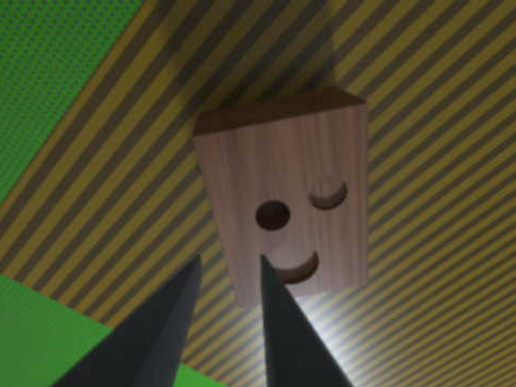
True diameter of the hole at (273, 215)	26 mm
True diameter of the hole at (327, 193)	28 mm
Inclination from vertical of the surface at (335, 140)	90 deg
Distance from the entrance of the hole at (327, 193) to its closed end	5 mm
